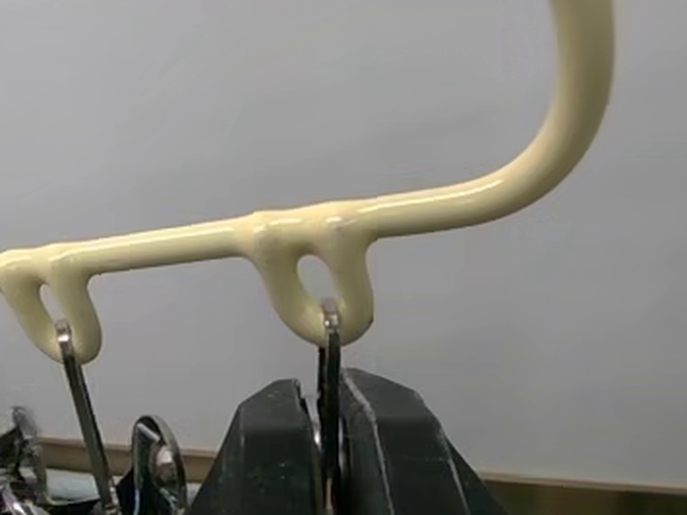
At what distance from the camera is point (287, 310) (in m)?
0.110

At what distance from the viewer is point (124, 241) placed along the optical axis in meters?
0.114

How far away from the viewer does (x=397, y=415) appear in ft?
0.272

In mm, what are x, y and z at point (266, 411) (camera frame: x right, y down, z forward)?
(-9, 17, 84)

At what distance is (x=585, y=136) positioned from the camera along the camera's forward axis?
0.295 ft

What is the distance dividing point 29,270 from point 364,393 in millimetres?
67

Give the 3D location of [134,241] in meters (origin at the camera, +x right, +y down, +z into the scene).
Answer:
(-0.032, -0.002, 0.113)

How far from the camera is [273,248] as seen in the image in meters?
0.107

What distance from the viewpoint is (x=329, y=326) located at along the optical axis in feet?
0.350

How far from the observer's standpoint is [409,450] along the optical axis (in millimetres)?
77

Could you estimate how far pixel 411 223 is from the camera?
10.6 centimetres

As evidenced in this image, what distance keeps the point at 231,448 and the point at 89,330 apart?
0.058 meters
